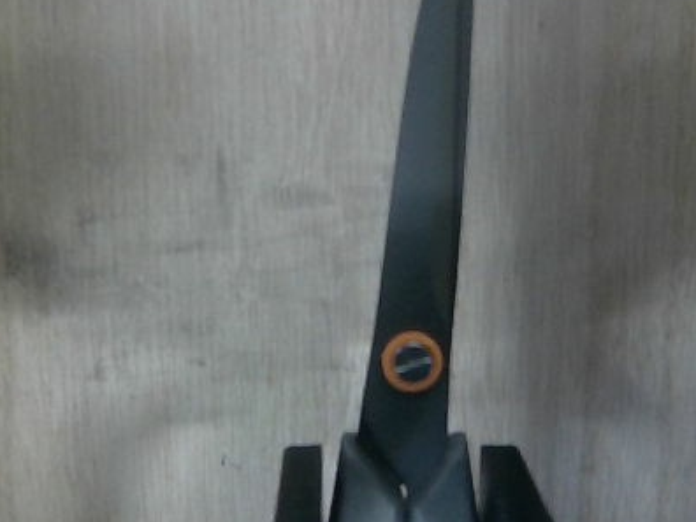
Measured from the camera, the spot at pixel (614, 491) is 222 mm away.
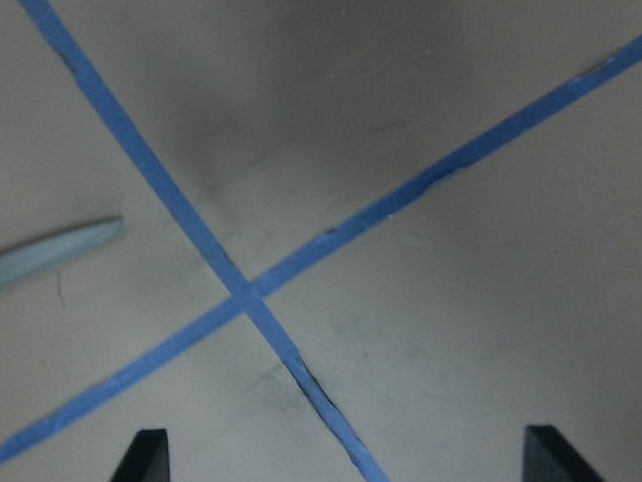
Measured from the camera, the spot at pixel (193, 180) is 258 mm away.
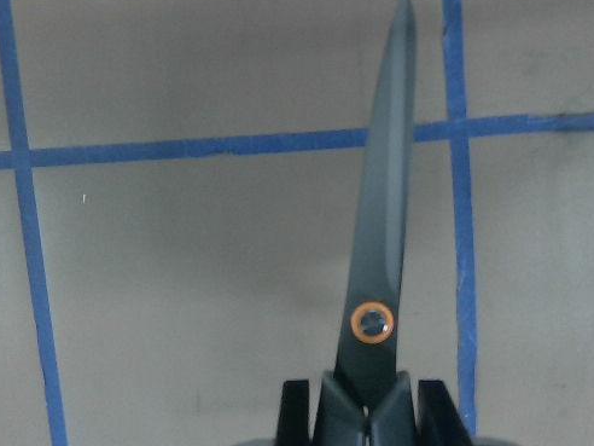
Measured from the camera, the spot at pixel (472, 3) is 286 mm away.
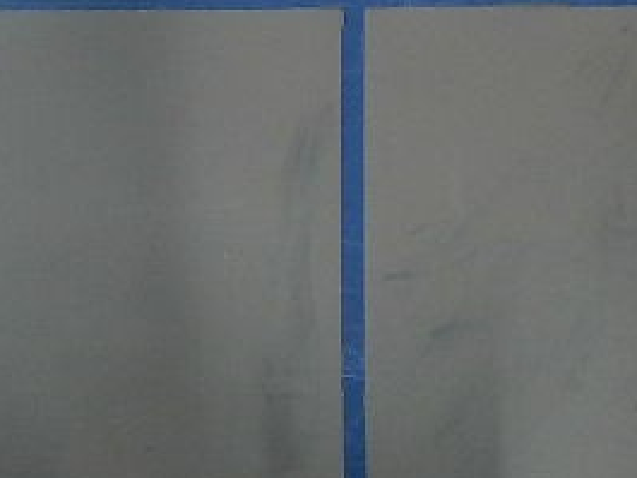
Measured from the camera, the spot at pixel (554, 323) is 478 mm away.
